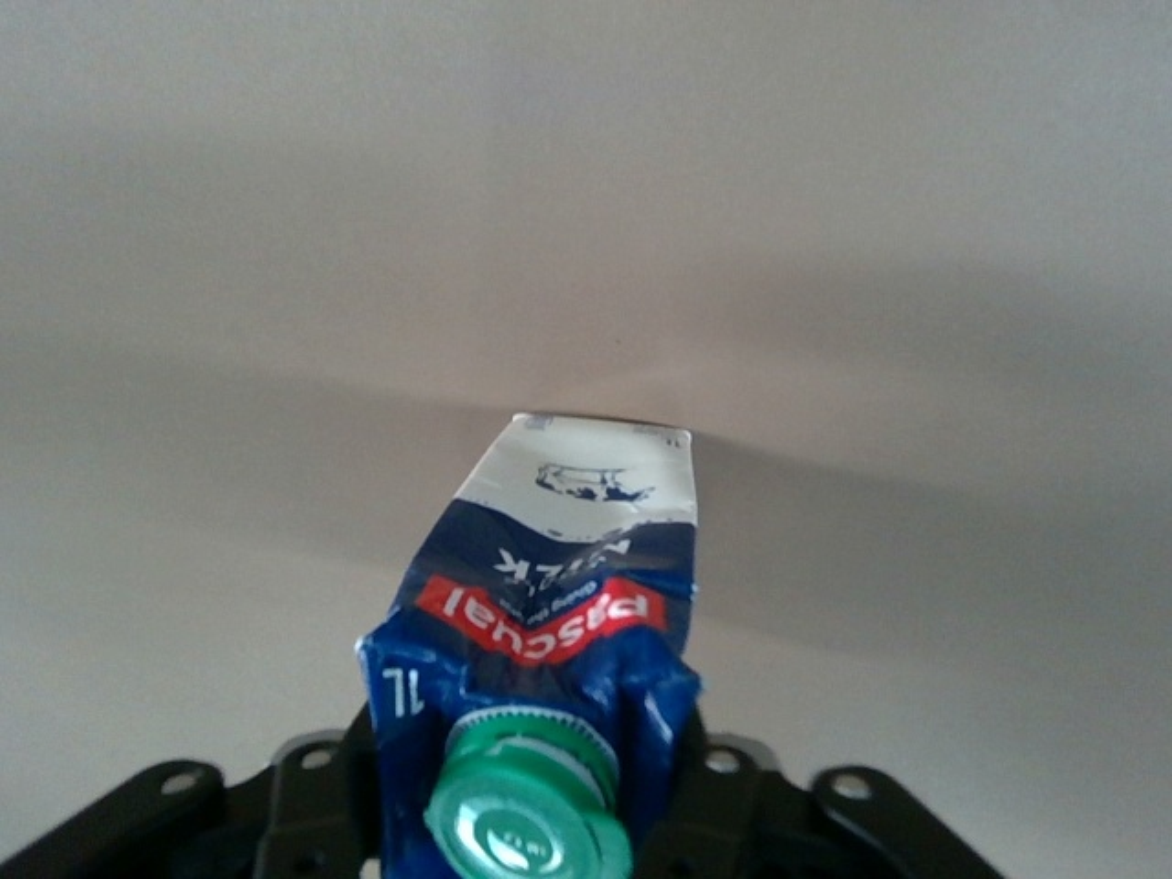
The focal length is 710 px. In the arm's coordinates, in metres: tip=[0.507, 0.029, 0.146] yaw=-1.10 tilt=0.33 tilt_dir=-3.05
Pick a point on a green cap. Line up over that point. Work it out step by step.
Green cap: pixel (533, 813)
Where the gripper would land: (603, 443)
Error right in the picture ≈ 0.008 m (as if seen from straight overhead; perspective puts the point's pixel left of the landing spot)
Error up in the picture ≈ 0.026 m (as if seen from straight overhead; perspective puts the point's pixel below the landing spot)
Picture right, in the arm's axes = (cos(yaw), sin(yaw)) = (cos(-1.10), sin(-1.10)) = (0.454, -0.891)
Picture up, in the arm's axes = (-sin(yaw), cos(yaw)) = (0.891, 0.454)
Move = error right × picture right + error up × picture up = 0.008 × (0.454, -0.891) + 0.026 × (0.891, 0.454) = (0.027, 0.005) m
Goal = tip + move = (0.507, 0.029) + (0.027, 0.005) = (0.534, 0.034) m
Distance to move = √(0.027² + 0.005²) = 0.027 m
Lined up before the move (within 0.02 m)? 0.027 ≥ 0.02, so no
